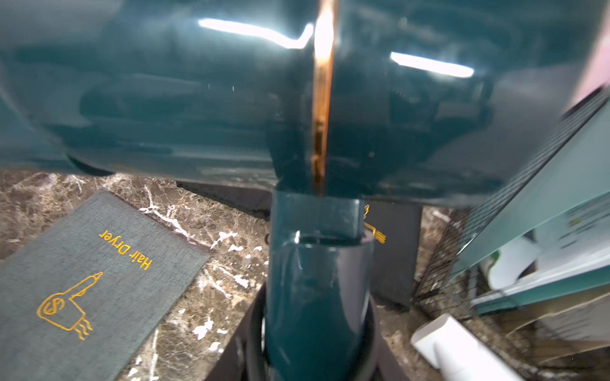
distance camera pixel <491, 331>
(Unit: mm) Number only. 337
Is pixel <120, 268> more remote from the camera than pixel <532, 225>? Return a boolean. true
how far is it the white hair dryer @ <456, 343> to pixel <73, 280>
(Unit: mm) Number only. 493
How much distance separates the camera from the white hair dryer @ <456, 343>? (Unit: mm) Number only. 263
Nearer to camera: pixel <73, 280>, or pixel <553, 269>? pixel <553, 269>
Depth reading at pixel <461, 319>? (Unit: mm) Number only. 340
